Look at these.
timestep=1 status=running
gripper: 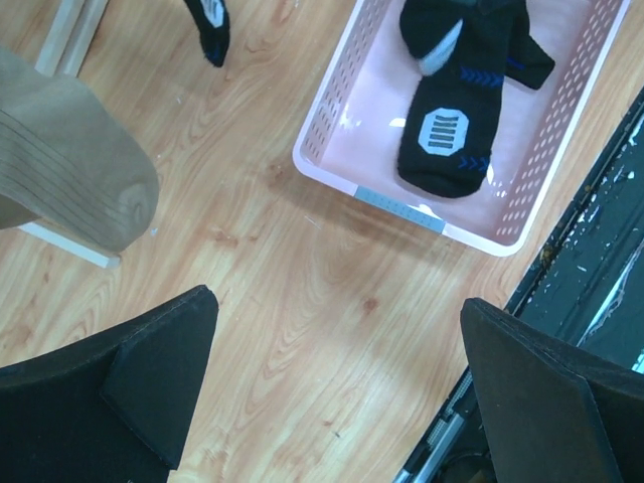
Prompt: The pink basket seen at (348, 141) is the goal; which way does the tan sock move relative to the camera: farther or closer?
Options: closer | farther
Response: farther

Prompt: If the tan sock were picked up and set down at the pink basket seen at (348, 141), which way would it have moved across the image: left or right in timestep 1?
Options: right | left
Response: right

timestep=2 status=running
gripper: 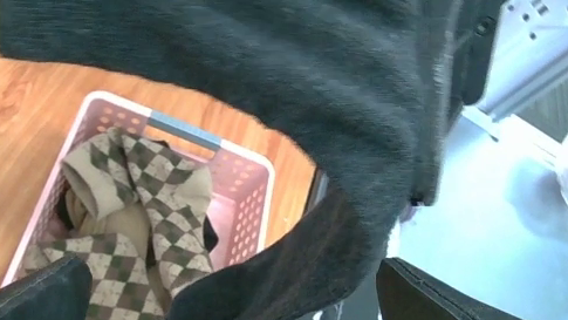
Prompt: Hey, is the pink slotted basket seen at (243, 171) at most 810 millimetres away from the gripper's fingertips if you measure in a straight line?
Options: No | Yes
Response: Yes

